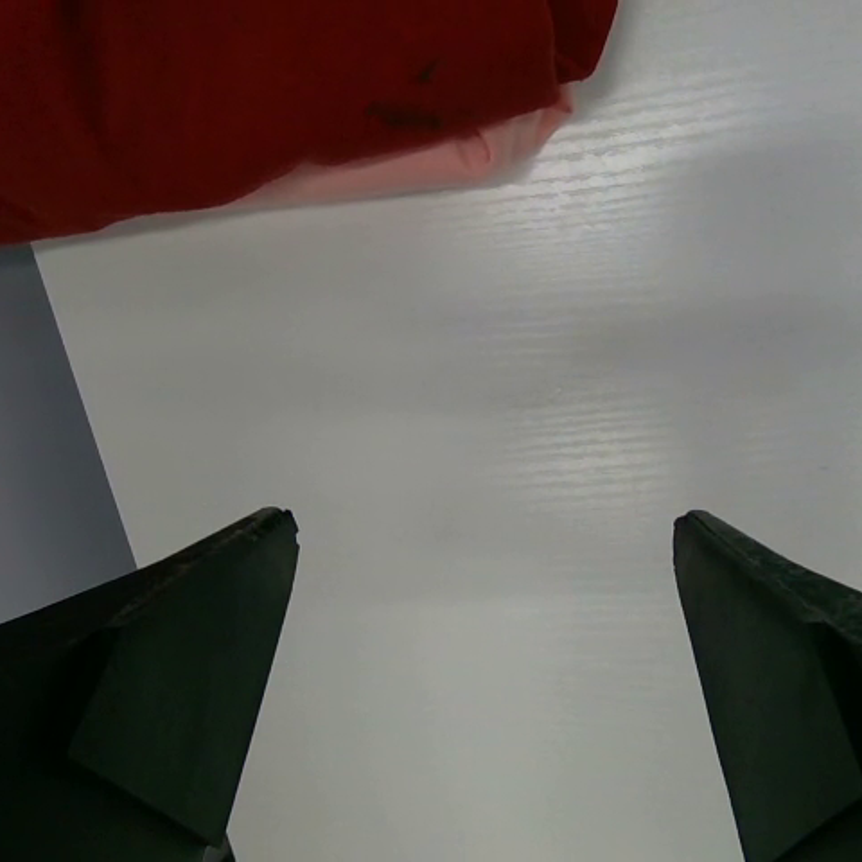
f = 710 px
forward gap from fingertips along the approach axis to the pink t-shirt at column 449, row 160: 4.0 inches.
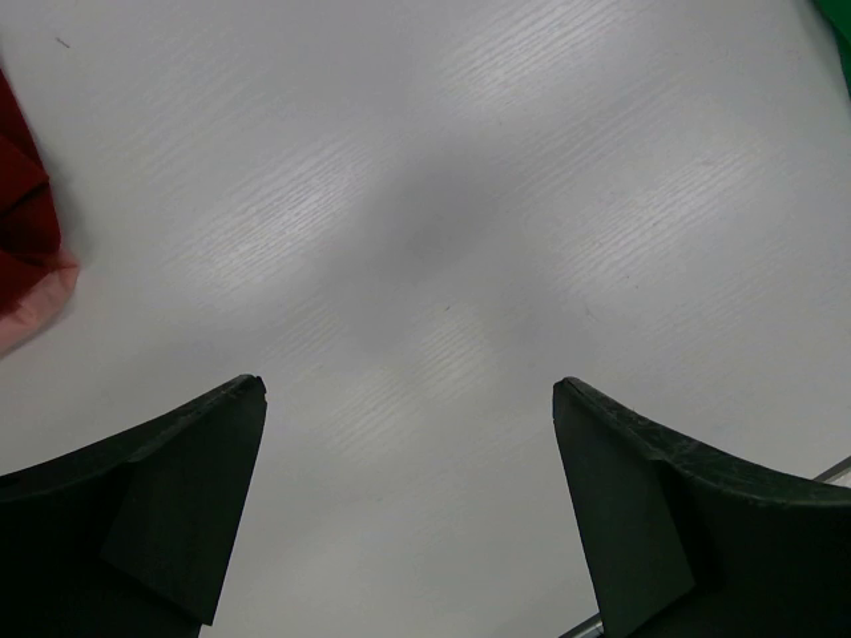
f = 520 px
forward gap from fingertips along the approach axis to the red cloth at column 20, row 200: 4.5 inches.
